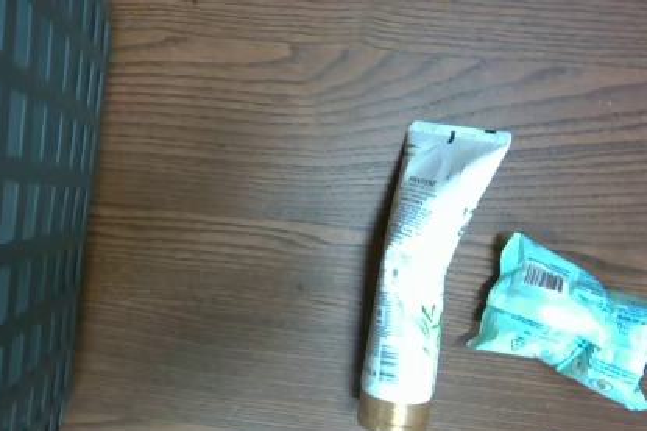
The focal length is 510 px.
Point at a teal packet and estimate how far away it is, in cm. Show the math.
Location: (566, 322)
Edge pixels: (559, 370), (595, 278)
Size in pixels = √((595 − 559)² + (370 − 278)²) = 99 px
Physical size ≈ 6.5 cm
Depth = focal length × physical size ÷ size in pixels = 510 × 6.5 ÷ 99 = 33.5 cm
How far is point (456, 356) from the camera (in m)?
0.374
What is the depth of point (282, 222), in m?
0.366
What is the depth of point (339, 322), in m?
0.375
